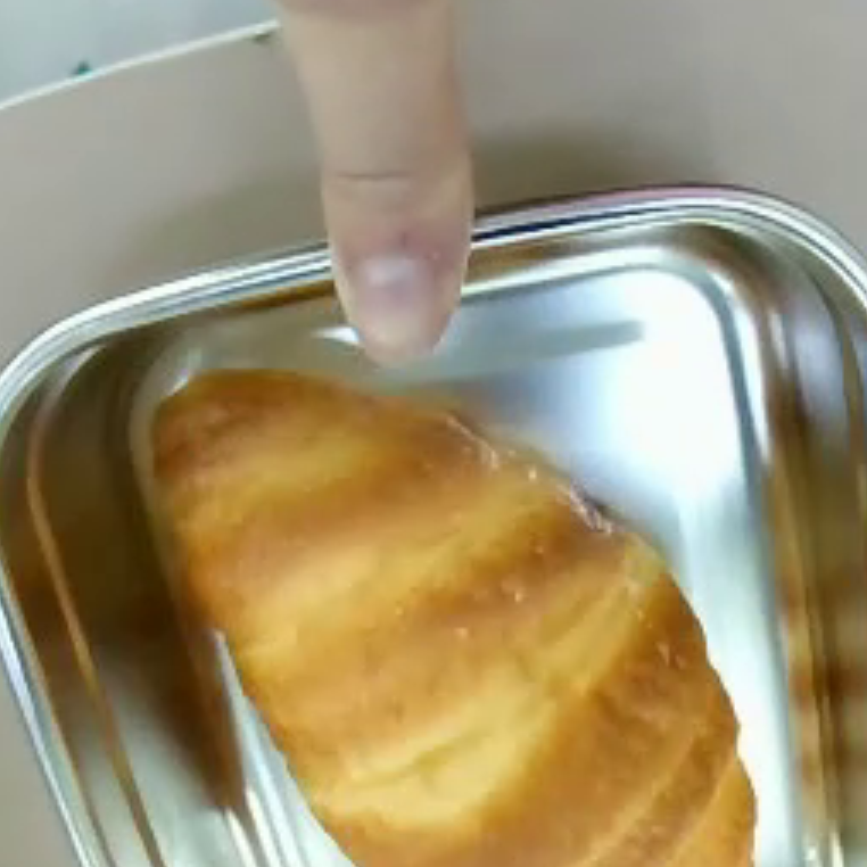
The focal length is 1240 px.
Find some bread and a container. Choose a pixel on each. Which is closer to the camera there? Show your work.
Bread: at (482, 680), depth ≈ 17.7 cm
Container: at (701, 356), depth ≈ 20.1 cm
Compare the depths: 17.7 < 20.1
Answer: bread
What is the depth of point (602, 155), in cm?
19.3
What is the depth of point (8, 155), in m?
0.191
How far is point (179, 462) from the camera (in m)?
0.181
